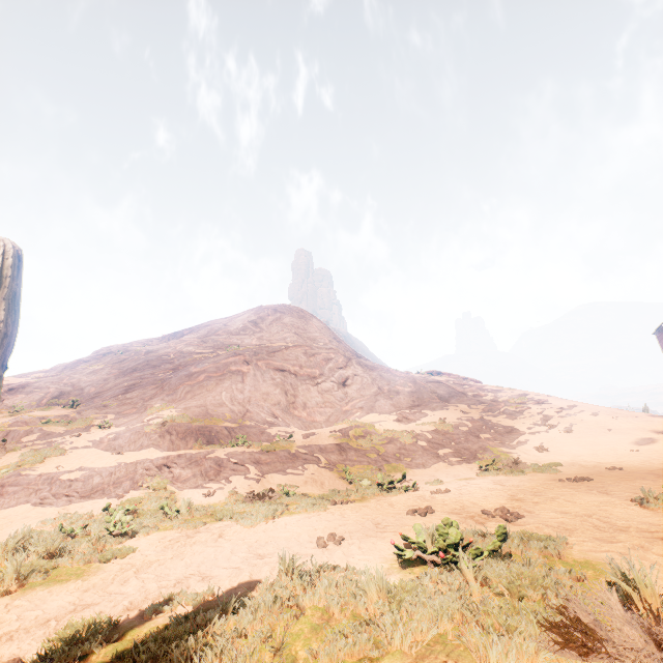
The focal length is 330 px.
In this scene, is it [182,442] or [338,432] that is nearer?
[182,442]

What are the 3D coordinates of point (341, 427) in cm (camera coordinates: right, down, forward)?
(53, 516, 1786)

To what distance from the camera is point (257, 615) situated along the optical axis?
3.16 meters

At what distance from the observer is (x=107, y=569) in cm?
524

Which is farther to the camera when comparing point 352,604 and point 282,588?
point 282,588

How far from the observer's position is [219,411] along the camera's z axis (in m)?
19.2

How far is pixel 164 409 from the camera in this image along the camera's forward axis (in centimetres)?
1914

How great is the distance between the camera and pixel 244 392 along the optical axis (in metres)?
21.6

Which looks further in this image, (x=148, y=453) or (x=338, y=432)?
(x=338, y=432)

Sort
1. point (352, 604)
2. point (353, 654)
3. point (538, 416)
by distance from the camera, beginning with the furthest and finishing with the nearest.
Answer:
1. point (538, 416)
2. point (352, 604)
3. point (353, 654)

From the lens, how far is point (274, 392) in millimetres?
22641

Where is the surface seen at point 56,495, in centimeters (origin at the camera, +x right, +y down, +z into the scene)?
(-924, 552, 1114)

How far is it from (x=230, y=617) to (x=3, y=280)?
11.3 feet

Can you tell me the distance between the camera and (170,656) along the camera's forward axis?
2584 millimetres

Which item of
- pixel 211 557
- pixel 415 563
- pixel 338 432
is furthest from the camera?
pixel 338 432

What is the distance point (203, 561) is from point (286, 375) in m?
19.5

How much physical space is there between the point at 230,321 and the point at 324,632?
4341 centimetres

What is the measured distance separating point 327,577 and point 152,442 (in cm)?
1421

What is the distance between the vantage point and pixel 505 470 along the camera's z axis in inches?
519

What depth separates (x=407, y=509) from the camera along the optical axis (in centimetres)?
792

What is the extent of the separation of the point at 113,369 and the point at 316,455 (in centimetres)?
2512

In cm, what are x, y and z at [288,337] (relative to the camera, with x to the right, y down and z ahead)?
(-505, 67, 3891)

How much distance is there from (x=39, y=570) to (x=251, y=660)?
514 centimetres
